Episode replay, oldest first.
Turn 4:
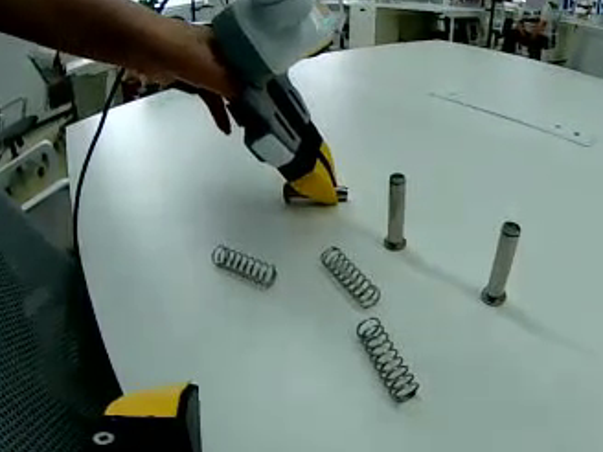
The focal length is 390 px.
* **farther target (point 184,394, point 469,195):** Point 469,195
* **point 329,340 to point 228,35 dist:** 20.4 centimeters
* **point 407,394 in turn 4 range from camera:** 17.7 centimeters
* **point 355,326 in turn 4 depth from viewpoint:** 23.0 centimeters
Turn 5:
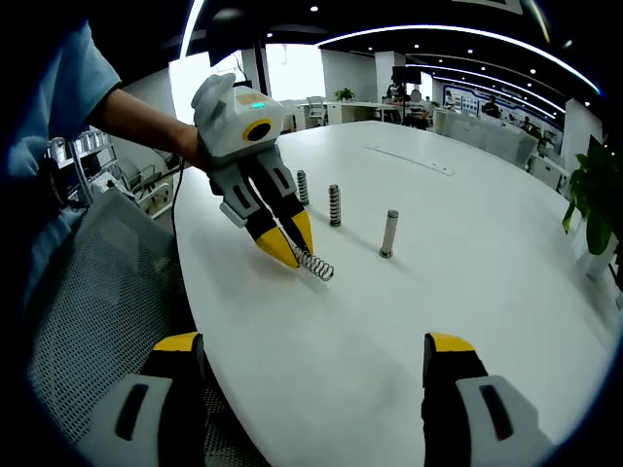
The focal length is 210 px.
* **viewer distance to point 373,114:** 357.6 centimeters
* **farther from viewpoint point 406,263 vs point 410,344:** Point 406,263
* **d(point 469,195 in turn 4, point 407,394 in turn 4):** 22.2 centimeters
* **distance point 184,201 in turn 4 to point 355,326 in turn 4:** 22.7 centimeters
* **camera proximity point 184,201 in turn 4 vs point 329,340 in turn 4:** Point 329,340 in turn 4
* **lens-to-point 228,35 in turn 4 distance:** 23.6 centimeters
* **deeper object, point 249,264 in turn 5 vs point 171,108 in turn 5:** Point 171,108 in turn 5
